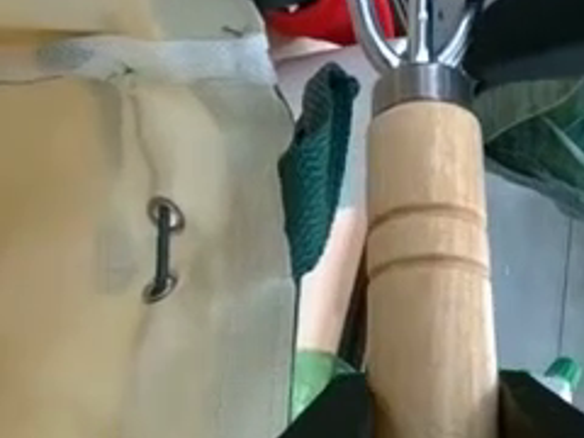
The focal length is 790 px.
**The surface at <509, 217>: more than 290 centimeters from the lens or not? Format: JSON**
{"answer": true}

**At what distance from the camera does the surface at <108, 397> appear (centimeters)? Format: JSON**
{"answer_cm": 17.8}

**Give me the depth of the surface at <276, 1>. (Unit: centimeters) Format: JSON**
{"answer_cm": 40.0}

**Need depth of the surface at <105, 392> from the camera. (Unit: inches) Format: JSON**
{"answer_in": 7.0}

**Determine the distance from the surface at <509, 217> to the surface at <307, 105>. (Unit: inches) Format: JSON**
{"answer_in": 157.4}

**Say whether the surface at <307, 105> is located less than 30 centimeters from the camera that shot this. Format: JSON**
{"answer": true}

